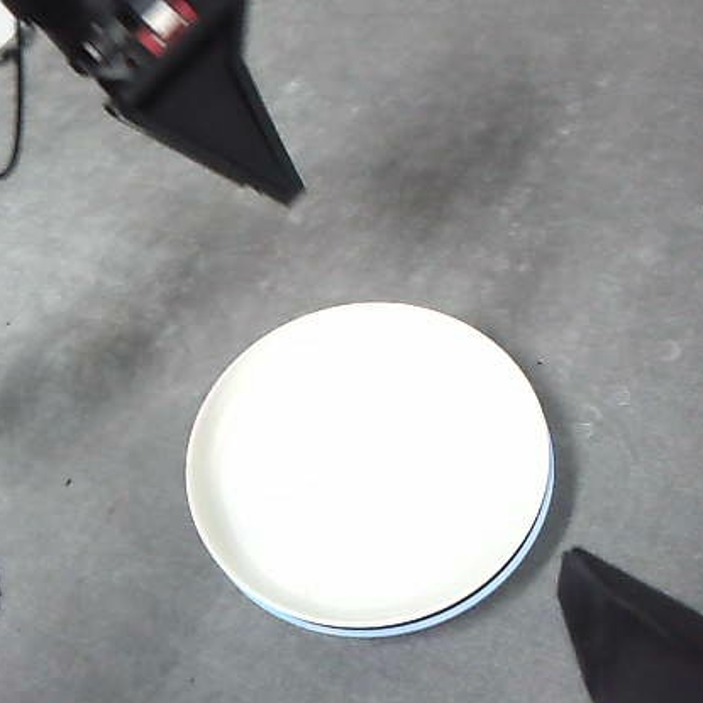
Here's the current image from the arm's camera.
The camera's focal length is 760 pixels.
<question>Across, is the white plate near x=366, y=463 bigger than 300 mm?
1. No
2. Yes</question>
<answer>1</answer>
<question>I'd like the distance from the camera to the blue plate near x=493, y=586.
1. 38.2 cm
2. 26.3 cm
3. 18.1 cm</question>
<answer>1</answer>
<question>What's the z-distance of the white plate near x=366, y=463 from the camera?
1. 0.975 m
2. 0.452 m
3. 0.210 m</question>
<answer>2</answer>
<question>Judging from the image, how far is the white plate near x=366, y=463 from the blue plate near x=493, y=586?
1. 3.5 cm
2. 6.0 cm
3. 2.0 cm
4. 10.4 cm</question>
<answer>4</answer>
